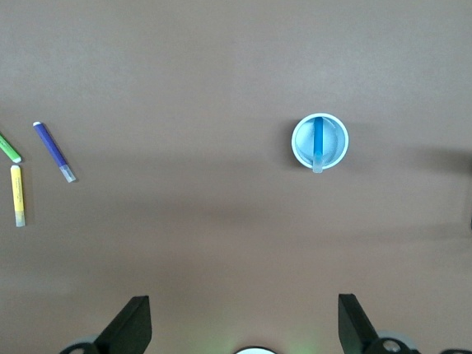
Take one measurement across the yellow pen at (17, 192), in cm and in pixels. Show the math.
Actual size ≈ 13.4 cm
Edges: (15, 165), (20, 227)
Size in pixels = √((20 − 15)² + (227 − 165)²) = 62 px
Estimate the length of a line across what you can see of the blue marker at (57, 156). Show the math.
Actual size ≈ 13.2 cm
Edges: (36, 122), (73, 181)
Size in pixels = √((73 − 36)² + (181 − 122)²) = 70 px
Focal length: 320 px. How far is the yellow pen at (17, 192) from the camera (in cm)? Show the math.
Depth = focal length × actual size / size in pixels = 320 × 13.4 / 62 = 69.2 cm
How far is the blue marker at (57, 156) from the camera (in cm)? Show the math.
Depth = focal length × actual size / size in pixels = 320 × 13.2 / 70 = 60.3 cm
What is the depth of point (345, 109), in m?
0.585
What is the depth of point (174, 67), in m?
0.590
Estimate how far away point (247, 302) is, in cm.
68.6
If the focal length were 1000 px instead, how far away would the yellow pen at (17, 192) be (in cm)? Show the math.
Depth = focal length × actual size / size in pixels = 1000 × 13.4 / 62 = 216.1 cm
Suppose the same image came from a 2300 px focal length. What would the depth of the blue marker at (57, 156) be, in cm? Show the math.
Depth = focal length × actual size / size in pixels = 2300 × 13.2 / 70 = 433.7 cm
